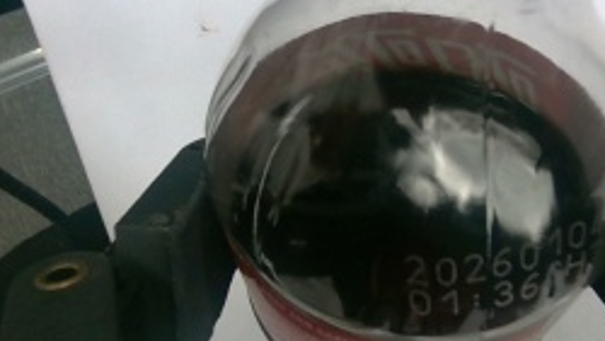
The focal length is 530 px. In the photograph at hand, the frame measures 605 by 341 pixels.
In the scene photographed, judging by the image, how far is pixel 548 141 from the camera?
0.06 meters

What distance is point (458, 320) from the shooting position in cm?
6.7

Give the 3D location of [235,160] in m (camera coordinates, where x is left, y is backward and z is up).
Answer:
(0.009, -0.075, 0.001)

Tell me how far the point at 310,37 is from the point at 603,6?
0.26m

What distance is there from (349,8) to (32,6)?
0.33 m

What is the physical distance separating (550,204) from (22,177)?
1.17m

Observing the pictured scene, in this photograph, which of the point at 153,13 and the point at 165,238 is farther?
the point at 153,13

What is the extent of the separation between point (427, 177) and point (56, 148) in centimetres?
116.1

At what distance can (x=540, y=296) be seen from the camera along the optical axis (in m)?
0.07

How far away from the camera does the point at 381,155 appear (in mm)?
63

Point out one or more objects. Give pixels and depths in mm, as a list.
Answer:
- small cola bottle (424,182): 63 mm

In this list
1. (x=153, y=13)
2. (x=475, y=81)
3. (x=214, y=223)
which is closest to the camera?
(x=475, y=81)

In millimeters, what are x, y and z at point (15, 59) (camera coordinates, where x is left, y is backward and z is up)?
(661, -1273, 261)

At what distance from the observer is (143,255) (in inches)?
2.88

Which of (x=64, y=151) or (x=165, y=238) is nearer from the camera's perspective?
(x=165, y=238)

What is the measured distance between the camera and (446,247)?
64mm

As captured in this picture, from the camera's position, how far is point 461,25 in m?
0.06

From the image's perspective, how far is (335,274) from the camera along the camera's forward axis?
6.8 centimetres
